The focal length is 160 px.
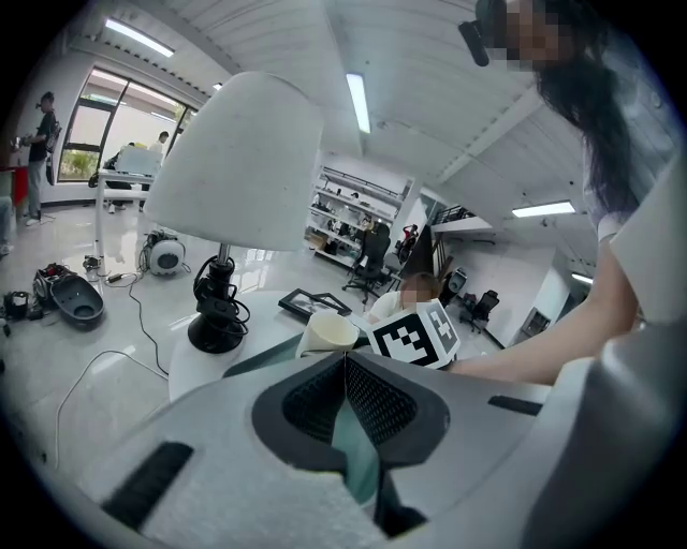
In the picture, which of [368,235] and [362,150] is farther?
[362,150]

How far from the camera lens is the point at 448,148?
6.656 feet

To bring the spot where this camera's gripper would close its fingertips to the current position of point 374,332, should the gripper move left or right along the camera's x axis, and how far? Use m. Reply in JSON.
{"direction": "right", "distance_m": 0.023}

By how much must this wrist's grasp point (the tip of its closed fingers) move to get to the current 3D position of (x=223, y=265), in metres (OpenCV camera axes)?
(-0.177, -0.065, 0.086)

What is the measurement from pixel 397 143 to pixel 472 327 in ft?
15.879

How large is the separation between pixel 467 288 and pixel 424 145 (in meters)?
4.595

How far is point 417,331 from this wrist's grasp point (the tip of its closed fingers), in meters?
0.070

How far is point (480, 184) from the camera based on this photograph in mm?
2432

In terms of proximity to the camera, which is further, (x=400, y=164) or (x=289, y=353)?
(x=400, y=164)

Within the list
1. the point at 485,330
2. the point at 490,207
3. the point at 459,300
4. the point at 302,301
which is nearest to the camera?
the point at 302,301

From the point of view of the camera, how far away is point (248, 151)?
4.16 inches

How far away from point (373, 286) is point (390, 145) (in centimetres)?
291.1

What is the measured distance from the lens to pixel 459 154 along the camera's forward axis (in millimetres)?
1999

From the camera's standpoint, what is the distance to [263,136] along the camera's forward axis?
108 millimetres

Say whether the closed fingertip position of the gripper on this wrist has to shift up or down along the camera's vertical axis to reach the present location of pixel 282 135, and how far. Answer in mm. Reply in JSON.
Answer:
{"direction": "up", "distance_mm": 184}

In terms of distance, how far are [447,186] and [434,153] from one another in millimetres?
1071

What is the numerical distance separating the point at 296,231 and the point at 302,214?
0.024 m

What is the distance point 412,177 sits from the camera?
326.6cm

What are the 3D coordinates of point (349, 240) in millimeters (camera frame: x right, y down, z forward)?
(104, -733, 3532)

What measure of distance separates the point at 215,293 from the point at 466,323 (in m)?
5.286

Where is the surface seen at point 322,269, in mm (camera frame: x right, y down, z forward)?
(-416, -78, 3028)

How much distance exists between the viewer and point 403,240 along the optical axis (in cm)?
475.8

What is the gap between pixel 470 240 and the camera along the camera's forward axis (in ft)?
16.332

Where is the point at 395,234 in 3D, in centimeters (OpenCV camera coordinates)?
(118.2, -92.3, 362.7)

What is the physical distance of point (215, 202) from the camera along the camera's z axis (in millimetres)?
102

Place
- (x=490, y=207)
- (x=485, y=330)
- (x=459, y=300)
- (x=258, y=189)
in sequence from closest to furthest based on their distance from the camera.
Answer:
1. (x=258, y=189)
2. (x=490, y=207)
3. (x=485, y=330)
4. (x=459, y=300)
